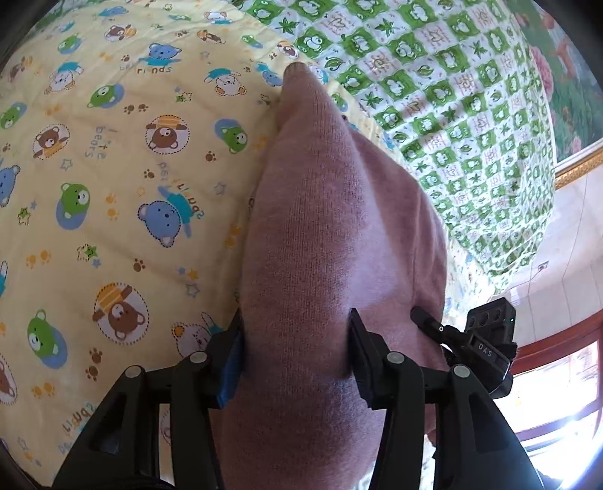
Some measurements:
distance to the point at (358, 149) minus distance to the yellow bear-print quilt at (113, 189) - 8 cm
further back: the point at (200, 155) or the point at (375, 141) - the point at (375, 141)
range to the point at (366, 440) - 8 cm
